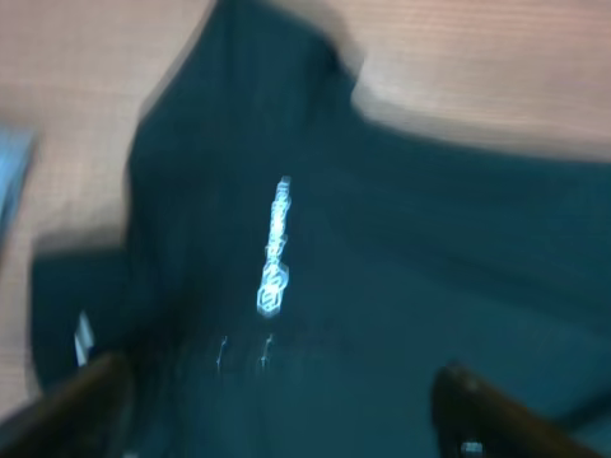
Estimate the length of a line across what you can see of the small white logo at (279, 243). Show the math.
Actual span ≈ 12.2 cm
Opposite edges: (267, 317), (290, 180)
Span in the image = √((290 - 267)² + (317 - 180)²) = 139 px
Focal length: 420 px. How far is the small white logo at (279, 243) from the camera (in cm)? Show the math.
Distance = focal length × actual span / span in the image = 420 × 12.2 / 139 = 36.9 cm
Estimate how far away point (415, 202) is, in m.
0.39
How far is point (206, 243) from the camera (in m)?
0.35
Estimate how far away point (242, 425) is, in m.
0.36
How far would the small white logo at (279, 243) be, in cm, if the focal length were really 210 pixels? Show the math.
Distance = focal length × actual span / span in the image = 210 × 12.2 / 139 = 18.4 cm
